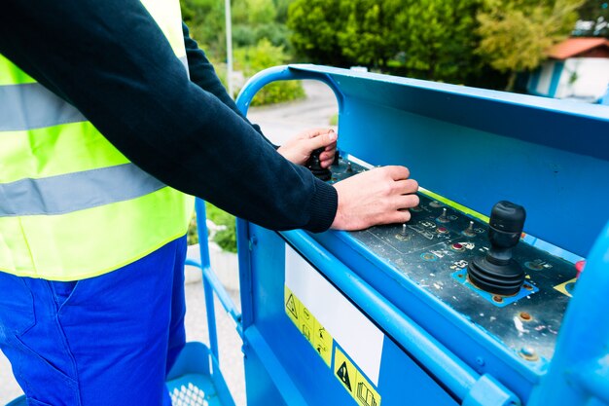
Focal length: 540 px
gripper aperture needed for the joystick boot at column 500, row 252 (inches)?

Approximately 2.6 in

Estimate the physical length of the joystick boot at column 500, row 252 from the picture. Give it in inches.

Approximately 5.0 in

What's the camera's distance to the control console at column 477, row 267 (inches)?

Approximately 29.9 in

